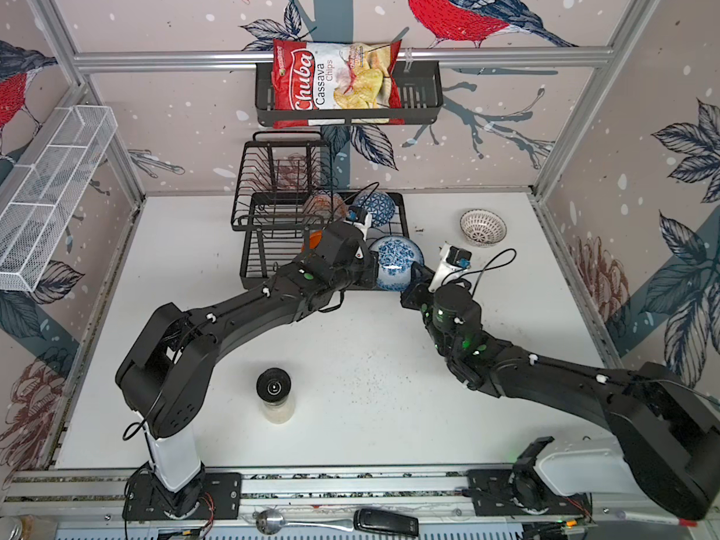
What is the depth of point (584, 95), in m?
1.04
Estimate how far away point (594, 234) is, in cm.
105.6
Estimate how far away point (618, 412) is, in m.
0.44
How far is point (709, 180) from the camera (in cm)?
72.9
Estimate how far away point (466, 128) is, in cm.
114.9
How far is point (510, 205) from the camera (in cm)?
124.2
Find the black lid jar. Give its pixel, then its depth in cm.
(273, 384), 76.1 cm
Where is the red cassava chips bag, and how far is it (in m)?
(360, 94), 0.906 m
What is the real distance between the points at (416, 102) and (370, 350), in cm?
56.8
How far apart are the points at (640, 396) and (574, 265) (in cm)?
73.3
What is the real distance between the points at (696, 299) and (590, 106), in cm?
51.5
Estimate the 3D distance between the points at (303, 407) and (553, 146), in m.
0.96
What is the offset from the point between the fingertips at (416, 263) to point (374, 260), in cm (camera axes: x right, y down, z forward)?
-9.6, -1.4, -9.1
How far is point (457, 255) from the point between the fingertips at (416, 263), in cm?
14.2
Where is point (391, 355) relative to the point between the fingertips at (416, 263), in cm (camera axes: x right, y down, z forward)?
-4.1, 20.5, 5.9
